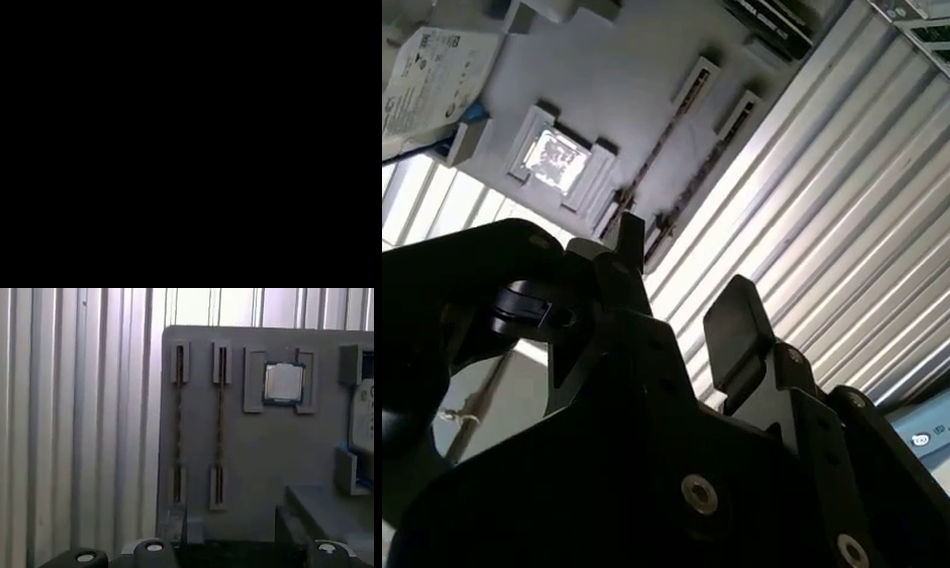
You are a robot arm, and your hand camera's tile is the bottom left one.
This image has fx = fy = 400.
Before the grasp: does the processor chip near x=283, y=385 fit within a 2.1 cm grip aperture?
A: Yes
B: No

B

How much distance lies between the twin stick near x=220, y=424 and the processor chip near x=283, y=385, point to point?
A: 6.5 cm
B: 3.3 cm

A

